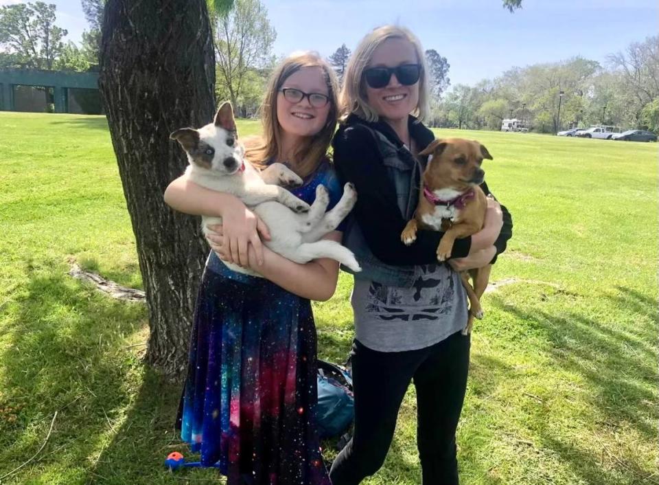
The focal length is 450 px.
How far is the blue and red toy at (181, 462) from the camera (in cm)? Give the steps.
Endpoints: (164, 464), (217, 464)
True span ~ 32.2 cm
Apparent span = 217 - 164 = 53 px
Depth = focal length * true span / apparent span = 450 * 32.2 / 53 = 273.4 cm
